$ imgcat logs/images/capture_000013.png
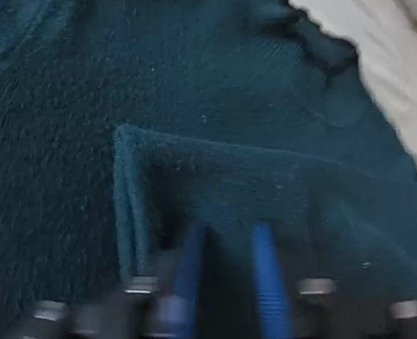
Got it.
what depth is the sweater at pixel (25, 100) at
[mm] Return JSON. {"value_mm": 101}
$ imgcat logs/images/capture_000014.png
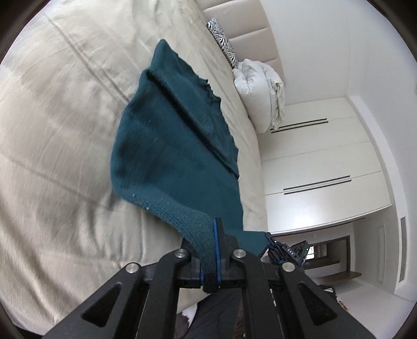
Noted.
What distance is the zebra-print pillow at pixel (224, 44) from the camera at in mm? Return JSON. {"value_mm": 1115}
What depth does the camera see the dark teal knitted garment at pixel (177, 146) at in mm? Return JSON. {"value_mm": 277}
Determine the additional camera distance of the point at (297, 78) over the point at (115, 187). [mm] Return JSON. {"value_mm": 1641}
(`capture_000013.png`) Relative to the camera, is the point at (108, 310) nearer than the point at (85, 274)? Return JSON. {"value": true}
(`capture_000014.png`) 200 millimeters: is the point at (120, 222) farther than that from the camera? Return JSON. {"value": false}
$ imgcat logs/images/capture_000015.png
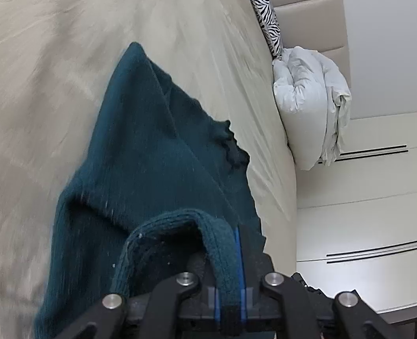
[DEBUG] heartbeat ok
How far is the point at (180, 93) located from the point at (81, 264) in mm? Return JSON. {"value_mm": 222}
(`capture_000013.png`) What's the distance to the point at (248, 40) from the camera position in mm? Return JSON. {"value_mm": 187}
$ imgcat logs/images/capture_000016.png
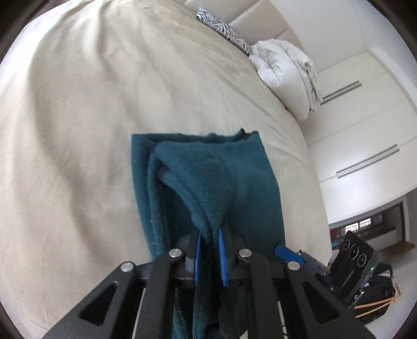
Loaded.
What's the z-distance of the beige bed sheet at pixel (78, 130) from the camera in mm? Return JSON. {"value_mm": 120}
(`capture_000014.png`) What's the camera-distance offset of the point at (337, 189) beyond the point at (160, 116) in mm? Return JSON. {"value_mm": 1364}
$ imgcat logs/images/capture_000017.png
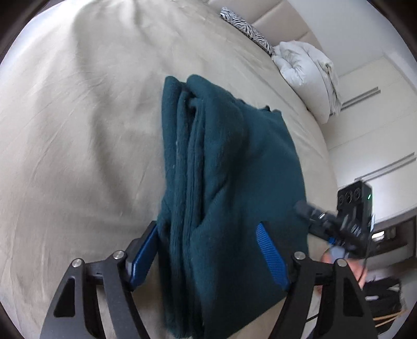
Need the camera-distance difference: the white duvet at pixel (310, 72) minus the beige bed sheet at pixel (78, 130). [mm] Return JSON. {"value_mm": 646}
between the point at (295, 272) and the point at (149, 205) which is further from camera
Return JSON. {"value": "point at (149, 205)"}
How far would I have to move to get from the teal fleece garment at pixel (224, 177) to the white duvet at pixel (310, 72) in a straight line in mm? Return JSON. {"value_mm": 1168}
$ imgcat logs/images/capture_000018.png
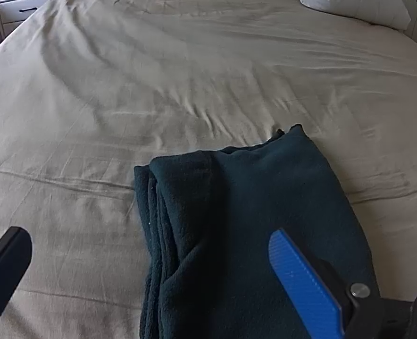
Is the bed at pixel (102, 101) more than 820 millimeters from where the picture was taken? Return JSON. {"value": false}
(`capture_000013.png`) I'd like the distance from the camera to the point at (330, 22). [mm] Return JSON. {"value_mm": 330}
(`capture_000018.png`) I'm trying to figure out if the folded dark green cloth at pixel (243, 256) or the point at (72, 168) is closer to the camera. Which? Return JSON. {"value": "folded dark green cloth at pixel (243, 256)"}
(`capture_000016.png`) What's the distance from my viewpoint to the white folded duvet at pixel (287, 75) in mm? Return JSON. {"value_mm": 793}
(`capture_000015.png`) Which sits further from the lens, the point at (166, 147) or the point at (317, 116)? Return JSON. {"value": "point at (317, 116)"}
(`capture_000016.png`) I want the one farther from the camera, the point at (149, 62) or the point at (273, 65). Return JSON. {"value": "point at (273, 65)"}
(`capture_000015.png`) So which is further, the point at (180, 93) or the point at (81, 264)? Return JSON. {"value": "point at (180, 93)"}
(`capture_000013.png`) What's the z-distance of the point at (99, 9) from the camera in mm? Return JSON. {"value_mm": 129}
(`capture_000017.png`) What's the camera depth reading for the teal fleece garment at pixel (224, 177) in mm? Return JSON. {"value_mm": 135}
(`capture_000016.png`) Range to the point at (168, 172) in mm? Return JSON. {"value_mm": 136}
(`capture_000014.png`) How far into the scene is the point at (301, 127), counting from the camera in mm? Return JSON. {"value_mm": 2126}
